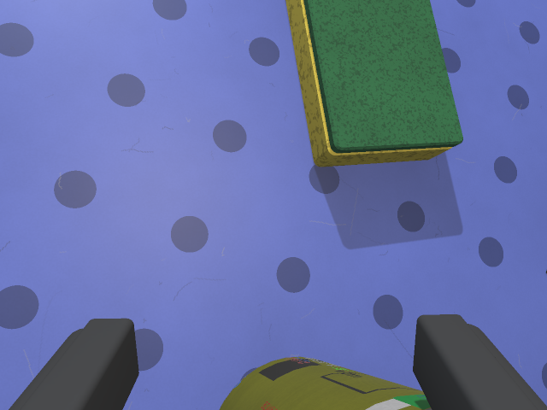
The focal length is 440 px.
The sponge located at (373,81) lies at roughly 20.4 centimetres from the camera.
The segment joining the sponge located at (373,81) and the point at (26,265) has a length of 16.9 centimetres.
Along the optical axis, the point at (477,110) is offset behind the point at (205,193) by 5.7 centimetres.
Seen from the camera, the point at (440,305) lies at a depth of 22.0 centimetres.
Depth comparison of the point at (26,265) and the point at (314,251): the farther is the point at (314,251).
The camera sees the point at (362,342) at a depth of 20.4 centimetres.
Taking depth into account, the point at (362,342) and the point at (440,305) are 4.7 centimetres apart.
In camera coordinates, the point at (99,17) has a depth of 20.3 centimetres.
